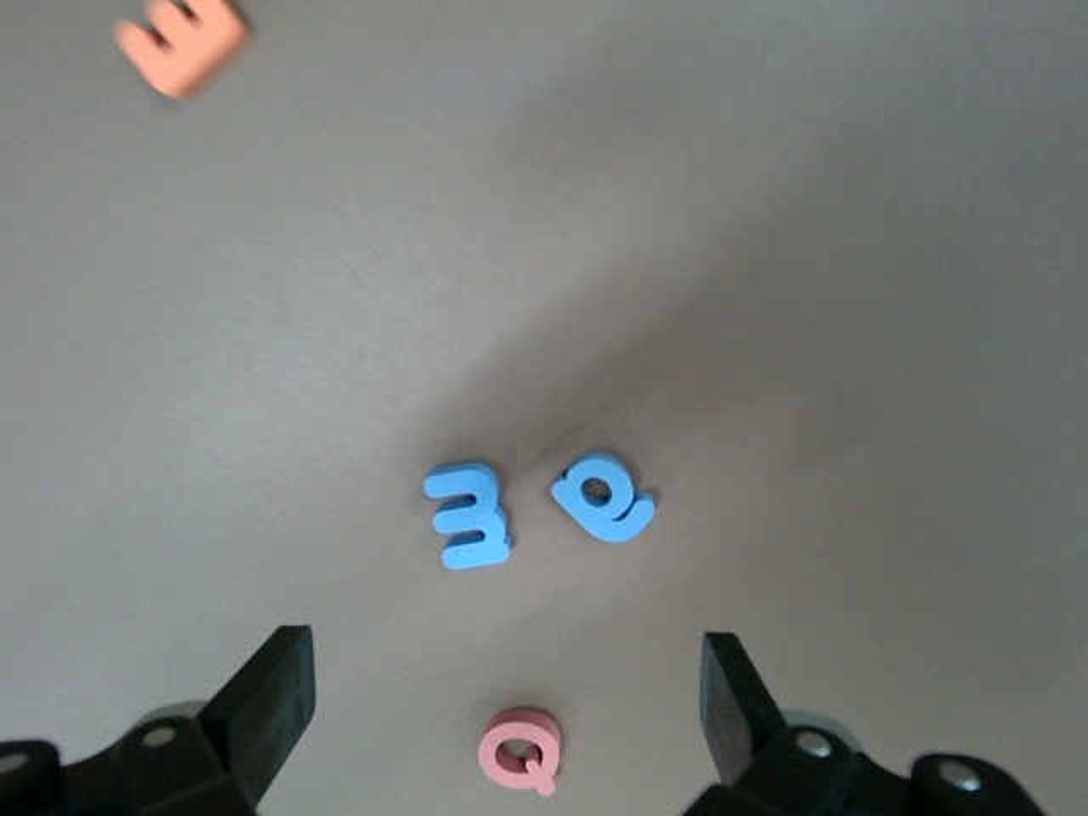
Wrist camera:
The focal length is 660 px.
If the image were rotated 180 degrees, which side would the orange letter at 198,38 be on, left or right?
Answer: Right
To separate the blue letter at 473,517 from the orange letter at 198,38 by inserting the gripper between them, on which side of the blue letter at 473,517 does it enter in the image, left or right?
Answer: Left
